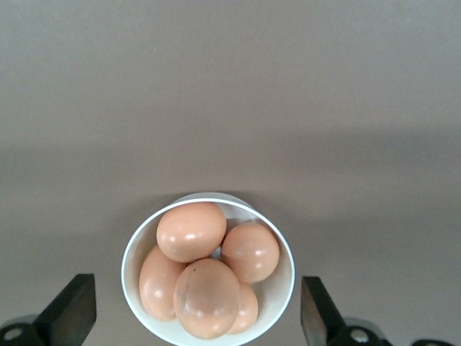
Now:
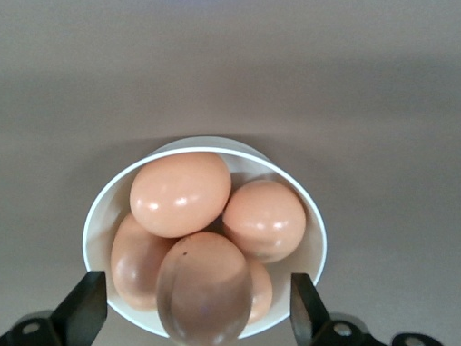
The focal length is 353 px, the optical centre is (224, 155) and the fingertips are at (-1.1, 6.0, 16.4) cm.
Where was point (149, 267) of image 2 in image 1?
[167, 285]
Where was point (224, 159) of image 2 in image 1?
[222, 208]
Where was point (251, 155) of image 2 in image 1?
[241, 205]
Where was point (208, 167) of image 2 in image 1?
[210, 213]
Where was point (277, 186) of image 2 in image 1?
[259, 227]
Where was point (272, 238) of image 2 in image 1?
[255, 263]
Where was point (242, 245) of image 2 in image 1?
[234, 268]
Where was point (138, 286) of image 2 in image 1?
[159, 301]
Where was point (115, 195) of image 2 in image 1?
[145, 234]
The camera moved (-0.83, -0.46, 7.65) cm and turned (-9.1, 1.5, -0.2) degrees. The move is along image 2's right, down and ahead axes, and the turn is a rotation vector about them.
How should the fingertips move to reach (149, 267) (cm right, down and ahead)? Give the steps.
Same point in image 1: (167, 285)
Lens distortion: small
Without the rotation = (167, 285) rotated by (9.1, -1.5, 0.2) degrees = (160, 225)
Disparity in y = 225 - 267 = -42 px
Pixels from centre = 225 - 155 = 70 px
Depth = (focal length * move down - pixels from centre * move ahead) / disparity = (353 * (-0.46) - 70 * 7.65) / (-42) = (-162.38 - 535.5) / (-42) = -697.88 / (-42) = 16.6 cm
Right of the camera = (x - centre x) * depth / focal length = (149 - 224) * 16.6 / 353 = -3.5 cm
Down from the camera = (y - centre y) * depth / focal length = (267 - 155) * 16.6 / 353 = 5.3 cm
From the fingertips = (right, down, depth) - fingertips = (-3.5, 5.3, 16.6) - (-1.1, 6.0, 16.4) = (-2.4, -0.7, 0.2) cm
Between the fingers? maybe
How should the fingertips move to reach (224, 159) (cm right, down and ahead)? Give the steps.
Same point in image 1: (222, 208)
Lens distortion: small, but the parallax is too slight for a reliable depth
Depth ≈ 17.5 cm
Right of the camera = (x - centre x) * depth / focal length = (224 - 224) * 17.5 / 353 = 0.0 cm
Down from the camera = (y - centre y) * depth / focal length = (159 - 155) * 17.5 / 353 = 0.2 cm
From the fingertips = (right, down, depth) - fingertips = (0.0, 0.2, 17.5) - (-1.1, 6.0, 16.4) = (1.1, -5.8, 1.1) cm
Between the fingers? no
